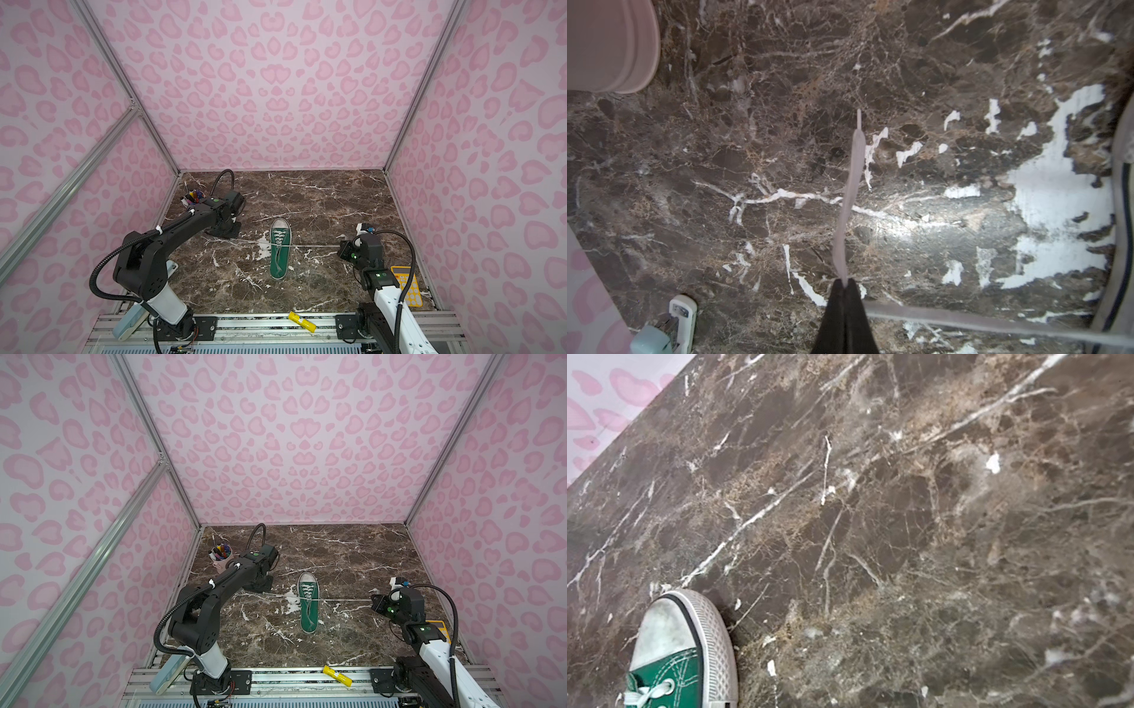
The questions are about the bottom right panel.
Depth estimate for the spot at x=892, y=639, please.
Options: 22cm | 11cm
22cm
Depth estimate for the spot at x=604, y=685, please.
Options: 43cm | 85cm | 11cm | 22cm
43cm
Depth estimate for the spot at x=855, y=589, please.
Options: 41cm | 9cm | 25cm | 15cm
25cm
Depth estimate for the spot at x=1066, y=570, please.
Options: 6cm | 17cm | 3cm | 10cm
17cm
